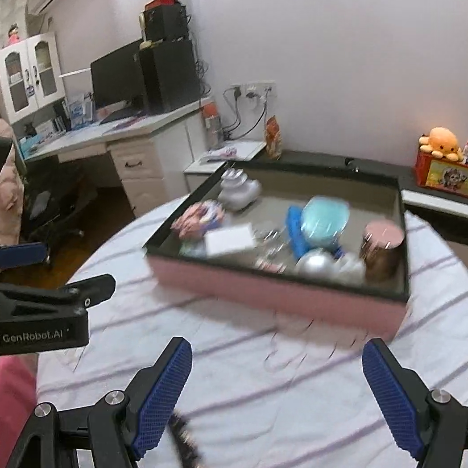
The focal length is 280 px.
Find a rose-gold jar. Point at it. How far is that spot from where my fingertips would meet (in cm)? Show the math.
Where the fingertips would meet: at (277, 347), depth ≈ 12.9 cm
Rose-gold jar: at (381, 252), depth ≈ 26.6 cm
Forward = object depth − fingertip depth = 26.6 − 12.9 = 13.7 cm
Right of the fingertips ≈ 10.6 cm
Down from the fingertips ≈ -5.5 cm
Distance = √(forward² + right² + down²) = √(13.7² + 10.6² + (-5.5)²) = 18.2 cm
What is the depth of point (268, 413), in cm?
20.4
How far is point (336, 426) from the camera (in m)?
0.19
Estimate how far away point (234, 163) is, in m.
0.43
